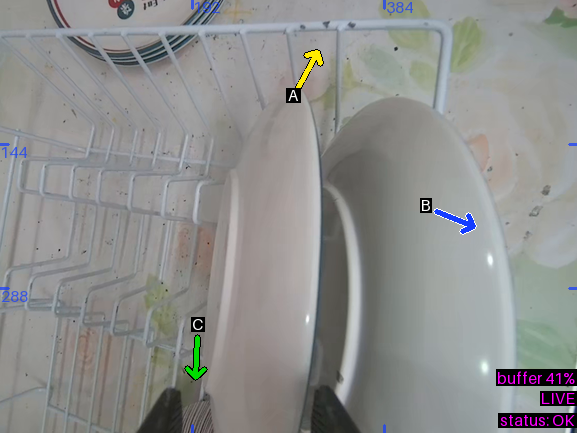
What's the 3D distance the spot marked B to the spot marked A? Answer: Around 22.6 cm
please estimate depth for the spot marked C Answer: Around 29.7 cm
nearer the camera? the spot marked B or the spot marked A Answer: The spot marked B
